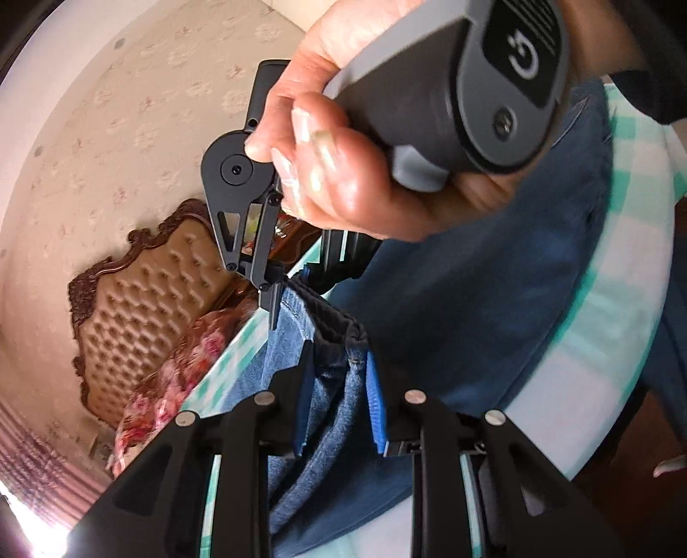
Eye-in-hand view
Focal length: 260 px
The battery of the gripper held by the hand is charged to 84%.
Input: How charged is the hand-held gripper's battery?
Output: 84%
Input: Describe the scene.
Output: Black gripper jaws at the bottom of the view pinch a piece of blue denim lying on a green and white checked cloth. A hand at the top holds another black and grey gripper that reaches toward the same denim. Behind it are a tufted brown headboard, reddish floral fabric and a patterned beige wall.
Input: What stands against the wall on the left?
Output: A tufted headboard with a carved frame
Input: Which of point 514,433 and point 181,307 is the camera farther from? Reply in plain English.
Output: Point 181,307 is further away.
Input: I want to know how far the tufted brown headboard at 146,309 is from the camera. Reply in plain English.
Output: Close to 54.1 inches.
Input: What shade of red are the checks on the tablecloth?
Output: The checks aren't red; they are light green on white.
